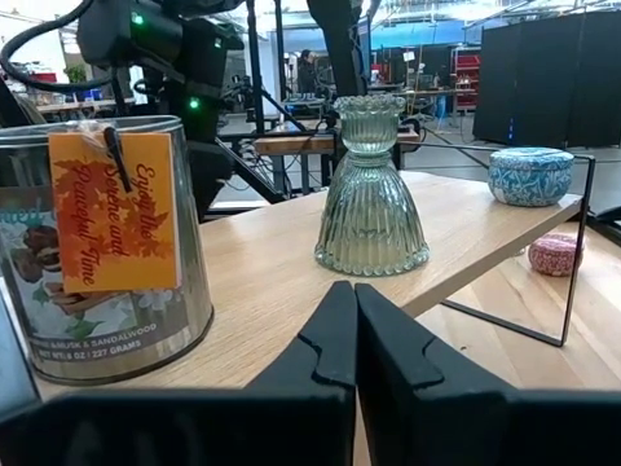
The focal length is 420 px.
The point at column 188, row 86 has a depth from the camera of 0.393 meters.
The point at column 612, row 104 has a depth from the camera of 4.334 meters.
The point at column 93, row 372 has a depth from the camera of 0.152 meters.
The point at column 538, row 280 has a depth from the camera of 0.530 meters.
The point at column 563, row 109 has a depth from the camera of 4.403 meters.
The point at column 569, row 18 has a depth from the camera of 4.147 meters.
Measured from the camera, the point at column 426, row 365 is 0.065 meters away.
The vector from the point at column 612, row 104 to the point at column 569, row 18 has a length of 0.997 meters.
